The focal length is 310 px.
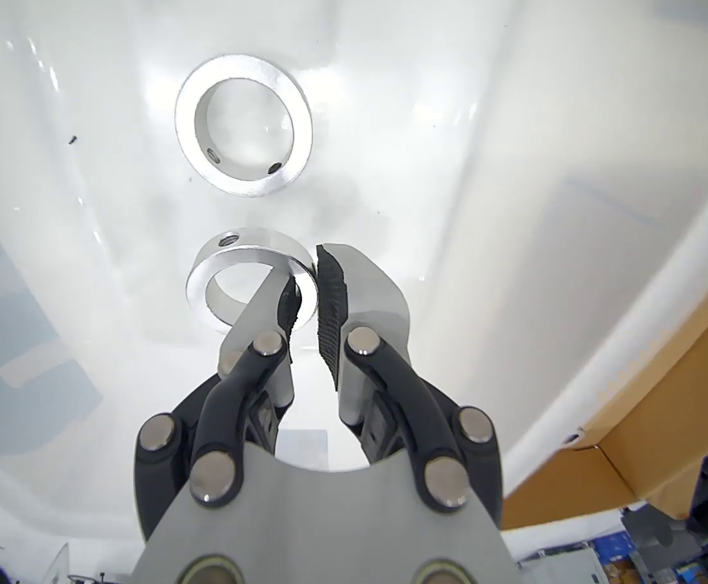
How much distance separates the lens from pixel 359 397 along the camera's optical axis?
8.8 cm

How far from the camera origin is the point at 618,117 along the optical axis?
0.135 meters

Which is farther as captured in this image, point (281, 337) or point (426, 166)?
point (426, 166)

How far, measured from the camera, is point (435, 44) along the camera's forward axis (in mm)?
109

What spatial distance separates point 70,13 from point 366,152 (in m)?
0.118

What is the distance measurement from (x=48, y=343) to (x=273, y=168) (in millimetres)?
192

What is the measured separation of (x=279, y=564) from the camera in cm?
5.0

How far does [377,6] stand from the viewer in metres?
0.099

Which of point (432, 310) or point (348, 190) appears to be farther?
point (432, 310)

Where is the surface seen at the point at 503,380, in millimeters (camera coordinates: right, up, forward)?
(99, -61, 216)

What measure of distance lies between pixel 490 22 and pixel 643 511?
15.797 feet

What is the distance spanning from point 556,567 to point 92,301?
609.1 centimetres

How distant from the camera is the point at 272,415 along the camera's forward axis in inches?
3.46

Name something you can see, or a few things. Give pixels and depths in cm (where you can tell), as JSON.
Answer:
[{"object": "ring", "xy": [197, 279]}, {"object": "tray", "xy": [518, 130], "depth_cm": 13.3}]

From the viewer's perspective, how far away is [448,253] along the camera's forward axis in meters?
0.172

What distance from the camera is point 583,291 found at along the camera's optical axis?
15.0 centimetres

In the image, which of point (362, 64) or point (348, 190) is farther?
point (348, 190)

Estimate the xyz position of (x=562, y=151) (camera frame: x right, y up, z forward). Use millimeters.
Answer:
(98, 66, 142)
